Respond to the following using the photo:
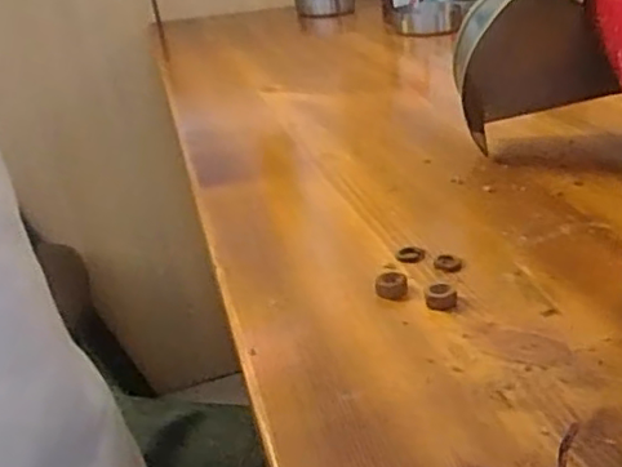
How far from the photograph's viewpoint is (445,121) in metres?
0.666

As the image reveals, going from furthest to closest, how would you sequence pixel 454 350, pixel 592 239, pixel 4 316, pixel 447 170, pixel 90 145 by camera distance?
pixel 90 145
pixel 447 170
pixel 592 239
pixel 454 350
pixel 4 316

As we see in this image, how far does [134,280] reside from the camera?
1.381m

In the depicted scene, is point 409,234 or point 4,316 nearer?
point 4,316

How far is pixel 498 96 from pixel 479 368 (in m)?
0.418

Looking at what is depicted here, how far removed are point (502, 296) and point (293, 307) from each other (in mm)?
115

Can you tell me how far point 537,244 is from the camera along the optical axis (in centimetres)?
42.7

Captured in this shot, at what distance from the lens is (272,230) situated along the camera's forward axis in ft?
1.655

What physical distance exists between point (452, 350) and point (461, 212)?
6.38 inches

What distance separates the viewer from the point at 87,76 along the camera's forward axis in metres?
1.299

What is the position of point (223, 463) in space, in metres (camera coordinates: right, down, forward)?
(-0.065, 0.179, 0.574)

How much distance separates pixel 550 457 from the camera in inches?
10.66

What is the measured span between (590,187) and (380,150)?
18.8 cm

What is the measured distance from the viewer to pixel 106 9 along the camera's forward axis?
50.49 inches

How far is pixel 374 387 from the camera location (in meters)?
0.331

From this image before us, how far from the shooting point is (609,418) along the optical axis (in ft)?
0.925

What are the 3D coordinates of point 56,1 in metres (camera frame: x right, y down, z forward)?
(-0.395, -0.368, 1.273)

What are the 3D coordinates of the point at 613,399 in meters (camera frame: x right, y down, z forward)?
(0.131, 0.072, 0.293)

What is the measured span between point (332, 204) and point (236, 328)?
0.530ft

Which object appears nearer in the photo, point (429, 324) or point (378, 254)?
point (429, 324)

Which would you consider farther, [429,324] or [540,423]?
[429,324]

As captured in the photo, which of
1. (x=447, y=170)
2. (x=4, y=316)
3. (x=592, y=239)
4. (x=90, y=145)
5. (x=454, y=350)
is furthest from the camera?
(x=90, y=145)

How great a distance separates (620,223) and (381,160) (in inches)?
8.40
